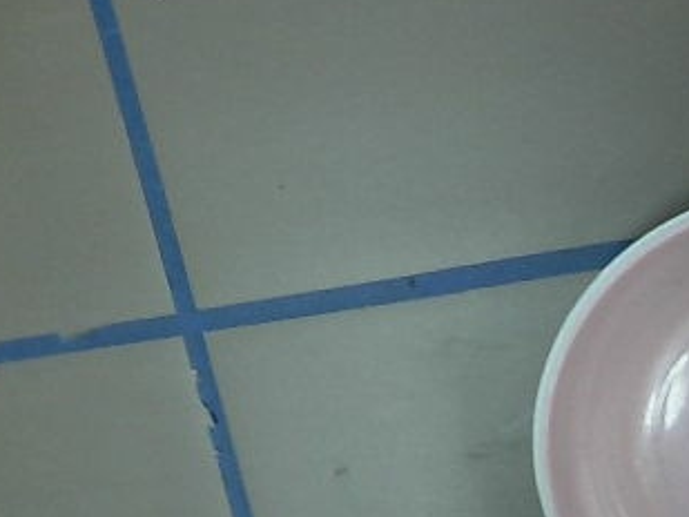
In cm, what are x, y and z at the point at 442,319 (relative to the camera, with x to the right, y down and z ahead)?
(3.9, 2.5, 41.5)

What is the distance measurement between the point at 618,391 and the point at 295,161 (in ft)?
0.515

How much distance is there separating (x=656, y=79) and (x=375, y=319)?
0.484 feet

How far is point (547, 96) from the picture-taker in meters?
0.380

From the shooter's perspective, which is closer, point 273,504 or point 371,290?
point 371,290

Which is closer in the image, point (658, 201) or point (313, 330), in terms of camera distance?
point (658, 201)

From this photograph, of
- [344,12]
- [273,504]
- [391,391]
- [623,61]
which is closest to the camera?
[623,61]

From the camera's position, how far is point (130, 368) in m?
0.470

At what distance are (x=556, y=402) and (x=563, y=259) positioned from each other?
55 millimetres

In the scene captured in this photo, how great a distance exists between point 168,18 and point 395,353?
16.2 cm

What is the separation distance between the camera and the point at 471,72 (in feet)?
1.273

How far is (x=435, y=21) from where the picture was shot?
1.274 ft

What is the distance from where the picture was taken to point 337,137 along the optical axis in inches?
16.24

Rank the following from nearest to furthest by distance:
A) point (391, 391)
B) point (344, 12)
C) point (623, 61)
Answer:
point (623, 61) → point (344, 12) → point (391, 391)

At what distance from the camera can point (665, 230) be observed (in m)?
0.347

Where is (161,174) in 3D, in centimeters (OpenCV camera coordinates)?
(-7.5, -3.5, 44.3)

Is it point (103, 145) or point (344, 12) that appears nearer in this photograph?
point (344, 12)

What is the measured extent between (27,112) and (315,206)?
0.435ft

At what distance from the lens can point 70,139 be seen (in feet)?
1.488

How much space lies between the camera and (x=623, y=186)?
37.8 cm

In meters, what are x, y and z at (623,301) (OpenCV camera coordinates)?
(0.101, 0.016, 0.366)

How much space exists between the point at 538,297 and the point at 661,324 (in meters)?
0.050

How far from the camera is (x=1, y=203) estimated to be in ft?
1.550
